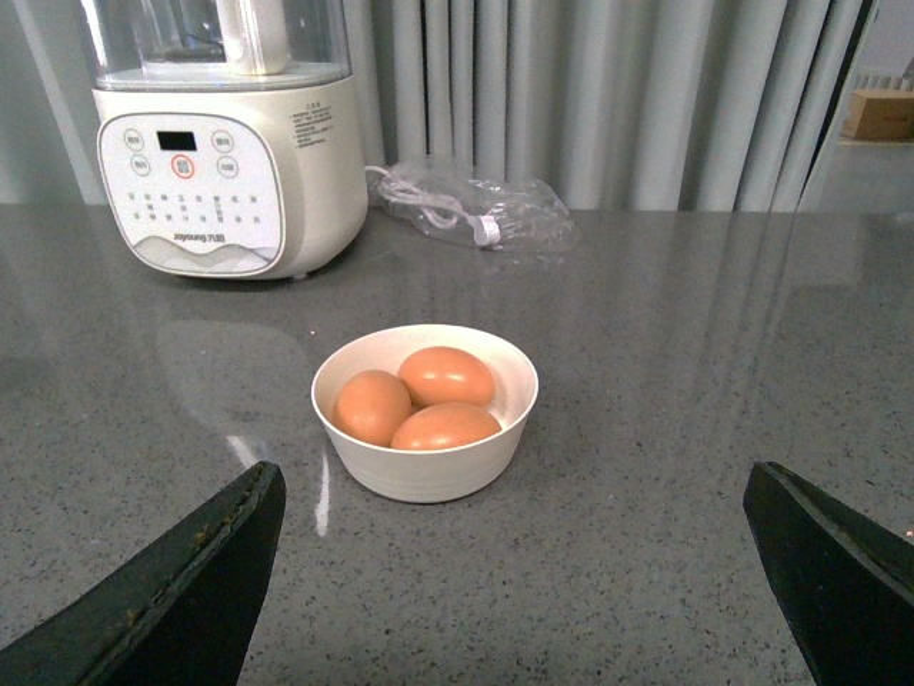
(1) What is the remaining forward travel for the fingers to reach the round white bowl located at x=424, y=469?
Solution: Approximately 5 inches
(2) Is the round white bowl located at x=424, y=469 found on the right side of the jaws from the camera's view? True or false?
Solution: False
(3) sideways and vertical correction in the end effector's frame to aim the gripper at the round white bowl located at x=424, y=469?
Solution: 1 inch to the left, then 4 inches down
